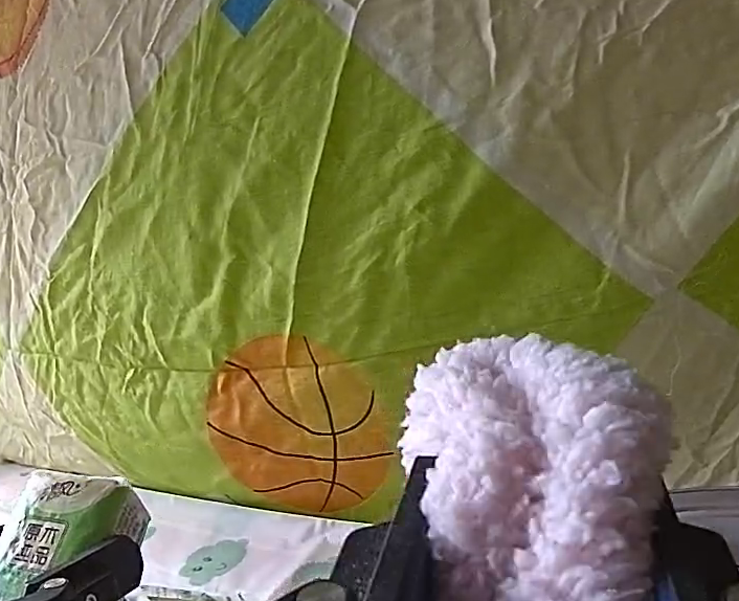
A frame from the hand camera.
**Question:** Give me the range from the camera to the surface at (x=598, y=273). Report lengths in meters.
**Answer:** 0.351 m

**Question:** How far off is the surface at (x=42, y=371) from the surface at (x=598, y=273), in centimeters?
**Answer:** 49.3 cm

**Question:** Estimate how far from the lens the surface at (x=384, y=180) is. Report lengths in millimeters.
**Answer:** 384 mm

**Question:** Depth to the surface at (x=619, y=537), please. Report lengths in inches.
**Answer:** 3.6 in

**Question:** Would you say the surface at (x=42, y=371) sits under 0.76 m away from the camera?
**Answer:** yes

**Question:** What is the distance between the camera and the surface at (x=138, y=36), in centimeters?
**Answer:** 44.7 cm

